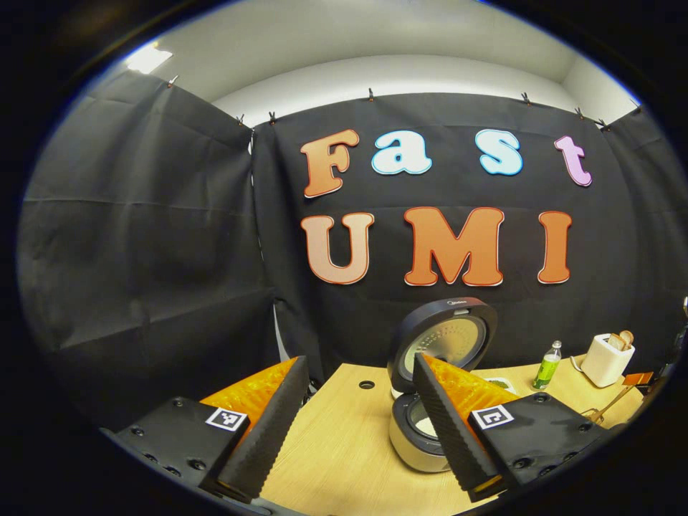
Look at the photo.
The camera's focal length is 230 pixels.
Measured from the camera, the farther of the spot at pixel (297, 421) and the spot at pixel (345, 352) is the spot at pixel (345, 352).
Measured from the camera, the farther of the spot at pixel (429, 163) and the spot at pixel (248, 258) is the spot at pixel (248, 258).
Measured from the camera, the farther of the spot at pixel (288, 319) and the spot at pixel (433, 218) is the spot at pixel (288, 319).
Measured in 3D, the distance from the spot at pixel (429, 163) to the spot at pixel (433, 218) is 25.1 centimeters.
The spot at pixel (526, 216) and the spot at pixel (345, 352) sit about 99.8 centimeters from each other.
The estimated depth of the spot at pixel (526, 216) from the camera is 62.6 centimeters.
